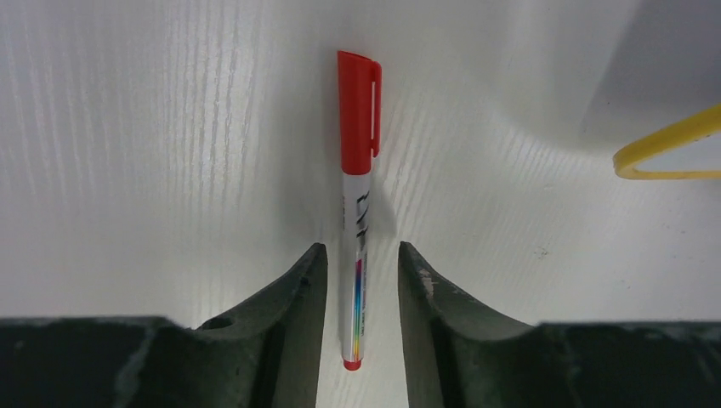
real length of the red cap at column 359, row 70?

Roughly 1.6 inches

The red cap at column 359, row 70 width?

Roughly 0.6 inches

